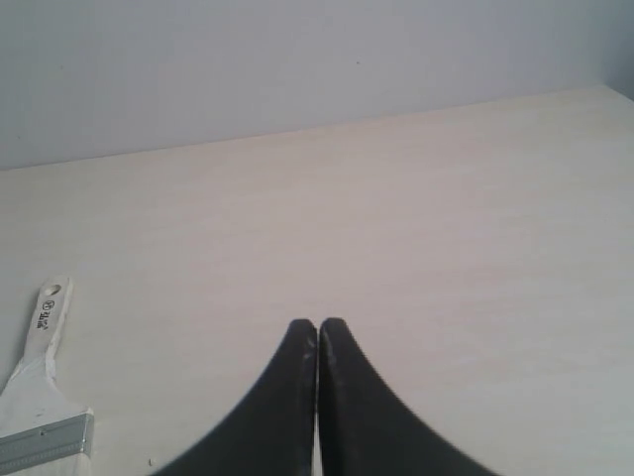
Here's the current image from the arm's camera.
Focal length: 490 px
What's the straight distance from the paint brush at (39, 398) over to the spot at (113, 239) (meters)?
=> 0.186
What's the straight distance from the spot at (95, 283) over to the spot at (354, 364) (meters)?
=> 0.411
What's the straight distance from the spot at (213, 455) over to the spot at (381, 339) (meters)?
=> 0.303
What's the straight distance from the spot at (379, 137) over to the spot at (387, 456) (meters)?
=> 0.580
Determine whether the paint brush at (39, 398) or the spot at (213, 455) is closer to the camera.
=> spot at (213, 455)
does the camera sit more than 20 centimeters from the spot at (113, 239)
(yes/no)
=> yes
